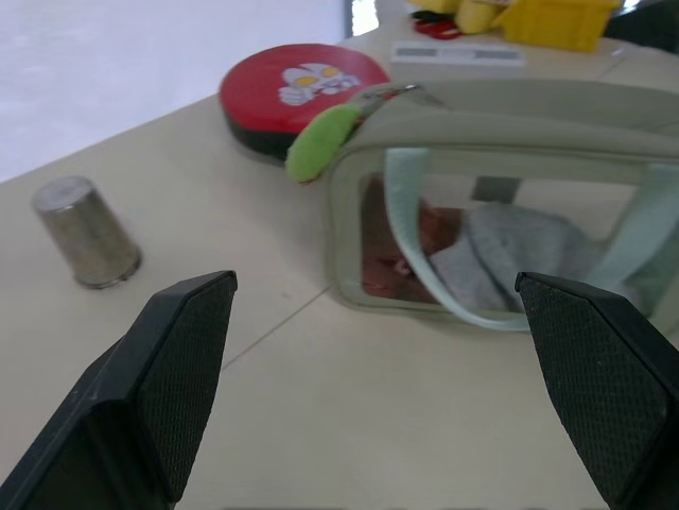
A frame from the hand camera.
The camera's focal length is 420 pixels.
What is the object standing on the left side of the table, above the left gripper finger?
It is a silver-coloured metallic cylinder.

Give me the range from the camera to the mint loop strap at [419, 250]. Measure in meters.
roughly 0.278 meters

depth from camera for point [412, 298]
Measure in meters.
roughly 0.326 meters

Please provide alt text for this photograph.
A robot gripper's view of a pale tabletop holding a bag with a clear panel, a red and black round-edged item, and a metallic cylinder.

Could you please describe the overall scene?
The photograph shows a light-coloured table viewed from between two dark gripper fingers. A pale green-grey bag with a transparent panel and a mint strap rests on the right, with a red and black item behind it and a silver cylinder to the left. Yellow objects are visible at the far edge of the table.

